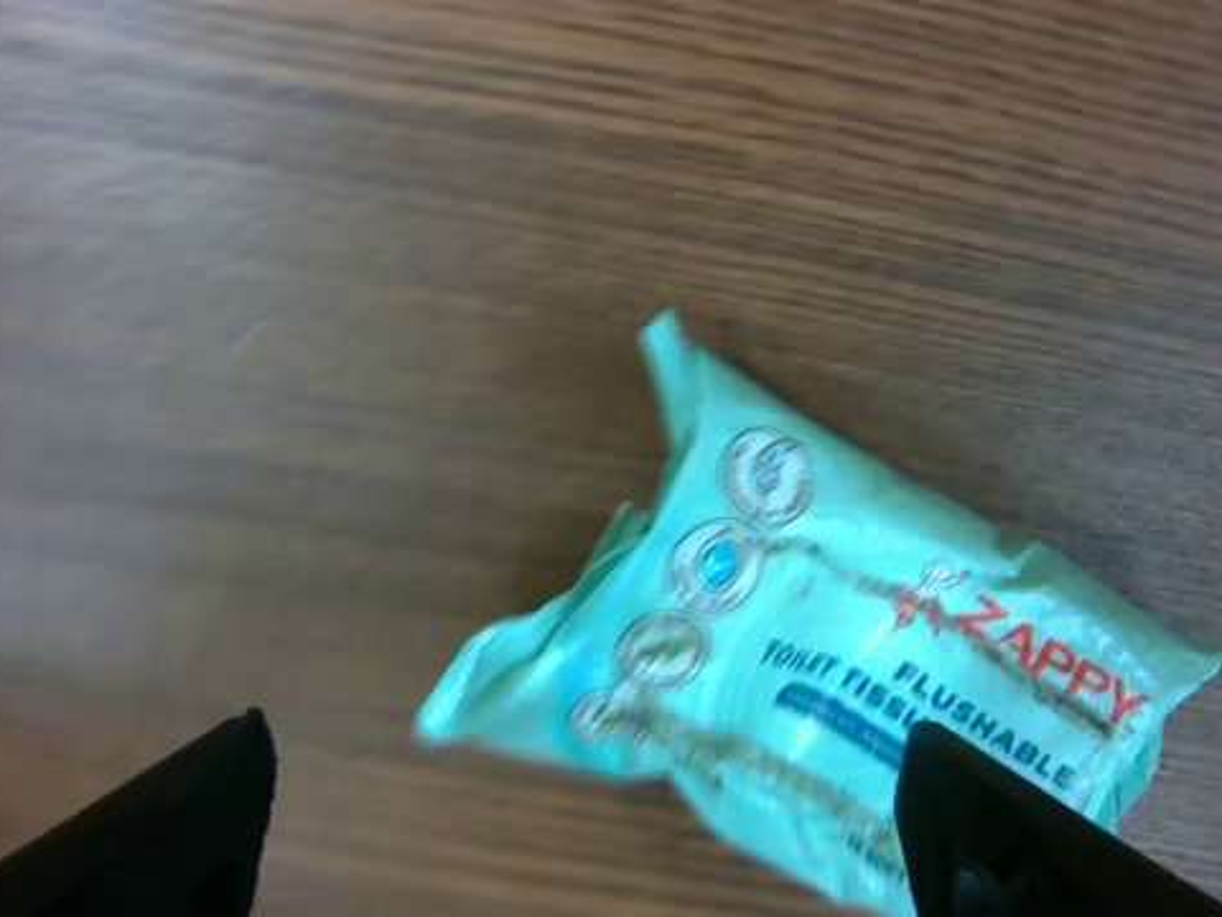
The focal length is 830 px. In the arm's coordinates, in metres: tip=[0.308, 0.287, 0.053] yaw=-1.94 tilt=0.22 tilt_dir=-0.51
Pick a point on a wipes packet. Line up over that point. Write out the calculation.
Wipes packet: pixel (800, 612)
Going straight down, the gripper lands at: (579, 639)
Gap right in the image ≈ 0.034 m
Gap up in the image ≈ 0.003 m
Image right, in the arm's axes = (cos(yaw), sin(yaw)) = (cos(-1.94), sin(-1.94)) = (-0.361, -0.933)
Image up, in the arm's axes = (-sin(yaw), cos(yaw)) = (0.933, -0.361)
Move = gap right · image right + gap up · image up = 0.034 · (-0.361, -0.933) + 0.003 · (0.933, -0.361) = (-0.009, -0.033) m
Goal = tip + move = (0.308, 0.287) + (-0.009, -0.033) = (0.299, 0.254) m
Distance to move = √((-0.009)² + (-0.033)²) = 0.034 m
Lined up to begin with (within 0.02 m)? 0.034 ≥ 0.02, so no
